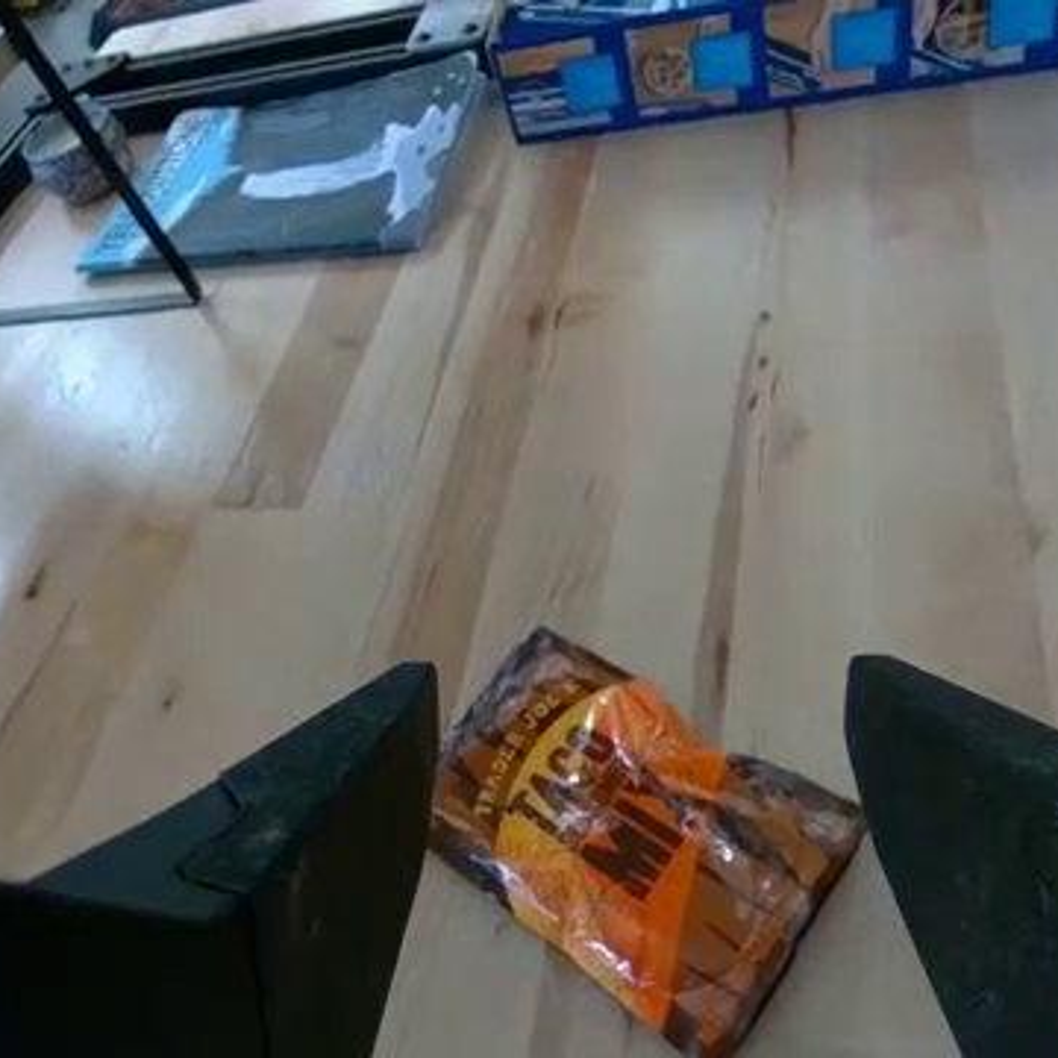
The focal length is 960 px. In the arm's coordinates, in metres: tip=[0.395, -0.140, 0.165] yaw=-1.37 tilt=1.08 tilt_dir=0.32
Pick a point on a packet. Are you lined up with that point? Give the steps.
Packet: pixel (650, 847)
Spot straight below the gripper: (739, 1053)
Offset right in the image ≈ -0.015 m
Offset up in the image ≈ 0.045 m
Image right, in the arm's axes = (cos(yaw), sin(yaw)) = (cos(-1.37), sin(-1.37)) = (0.199, -0.980)
Image up, in the arm's axes = (-sin(yaw), cos(yaw)) = (0.980, 0.199)
Move = offset right × image right + offset up × image up = -0.015 × (0.199, -0.980) + 0.045 × (0.980, 0.199) = (0.041, 0.024) m
Goal = tip + move = (0.395, -0.140) + (0.041, 0.024) = (0.436, -0.116) m
Distance to move = √(0.041² + 0.024²) = 0.048 m
Lined up (within 0.02 m)? 0.048 ≥ 0.02, so no
